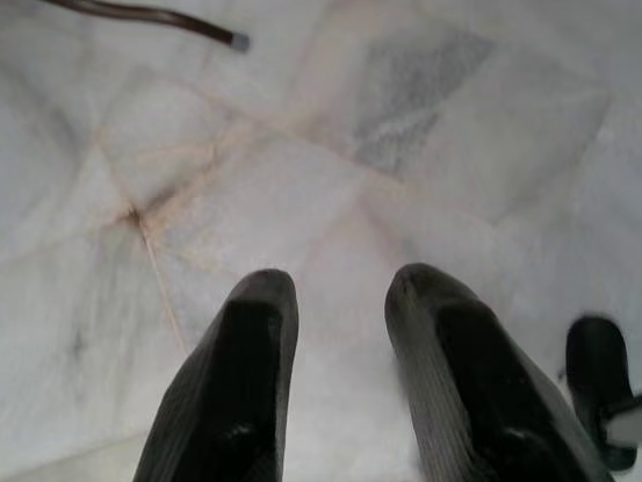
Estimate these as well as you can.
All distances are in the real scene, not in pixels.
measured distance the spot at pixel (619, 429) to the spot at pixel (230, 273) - 0.524 meters.
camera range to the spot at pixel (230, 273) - 0.693 meters.
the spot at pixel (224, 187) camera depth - 0.711 meters.
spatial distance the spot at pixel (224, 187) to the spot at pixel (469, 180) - 0.353 meters.
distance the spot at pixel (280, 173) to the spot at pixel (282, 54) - 0.190 meters.
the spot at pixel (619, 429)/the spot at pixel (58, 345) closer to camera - The spot at pixel (619, 429).
